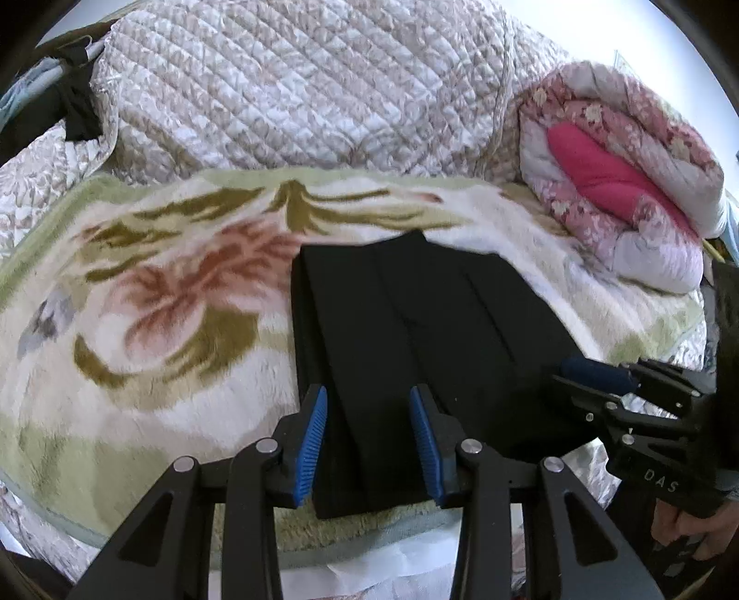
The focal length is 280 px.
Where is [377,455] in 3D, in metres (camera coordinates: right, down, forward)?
(0.006, 0.064, 0.121)

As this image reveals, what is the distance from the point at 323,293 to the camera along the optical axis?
0.172 meters

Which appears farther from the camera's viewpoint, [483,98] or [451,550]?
[483,98]

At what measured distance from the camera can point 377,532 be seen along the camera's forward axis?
0.111 metres

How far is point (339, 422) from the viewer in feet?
0.443

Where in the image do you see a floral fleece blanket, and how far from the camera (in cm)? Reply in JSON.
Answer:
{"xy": [153, 300], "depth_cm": 20.6}

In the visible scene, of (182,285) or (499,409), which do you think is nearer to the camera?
(499,409)

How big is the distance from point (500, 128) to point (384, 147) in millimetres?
260

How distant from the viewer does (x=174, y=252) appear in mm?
251

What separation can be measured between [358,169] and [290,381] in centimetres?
43.7

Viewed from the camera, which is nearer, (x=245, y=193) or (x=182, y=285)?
(x=182, y=285)

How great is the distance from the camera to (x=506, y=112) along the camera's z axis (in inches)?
16.75

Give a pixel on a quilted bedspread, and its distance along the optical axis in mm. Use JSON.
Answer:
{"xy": [300, 88], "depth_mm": 362}

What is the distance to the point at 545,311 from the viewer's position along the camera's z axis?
20.8 cm

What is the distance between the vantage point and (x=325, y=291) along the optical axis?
6.82 inches

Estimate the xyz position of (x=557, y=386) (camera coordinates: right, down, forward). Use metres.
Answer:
(0.111, 0.040, 0.133)

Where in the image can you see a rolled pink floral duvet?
(624, 199)

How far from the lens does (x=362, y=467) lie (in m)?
0.119

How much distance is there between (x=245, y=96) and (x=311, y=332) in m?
0.450

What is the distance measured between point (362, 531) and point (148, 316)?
0.225 m
